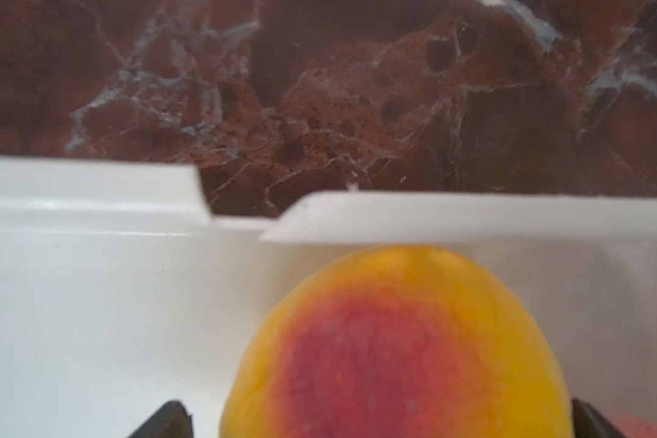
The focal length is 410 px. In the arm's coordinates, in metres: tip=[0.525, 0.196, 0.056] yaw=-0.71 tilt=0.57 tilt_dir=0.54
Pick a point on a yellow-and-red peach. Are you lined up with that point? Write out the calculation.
Yellow-and-red peach: pixel (396, 399)
Spot straight below the gripper: (375, 419)
Error right in the picture ~ -0.003 m
Error up in the picture ~ 0.014 m
Picture right, in the arm's axes = (cos(yaw), sin(yaw)) = (cos(-0.71), sin(-0.71)) = (0.758, -0.652)
Picture up, in the arm's axes = (-sin(yaw), cos(yaw)) = (0.652, 0.758)
Move = error right * picture right + error up * picture up = -0.003 * (0.758, -0.652) + 0.014 * (0.652, 0.758) = (0.007, 0.013) m
Target = tip + move = (0.525, 0.196) + (0.007, 0.013) = (0.532, 0.209) m
Distance to move = sqrt(0.007**2 + 0.013**2) = 0.015 m
Lined up (within 0.02 m)? 0.015 < 0.02, so yes
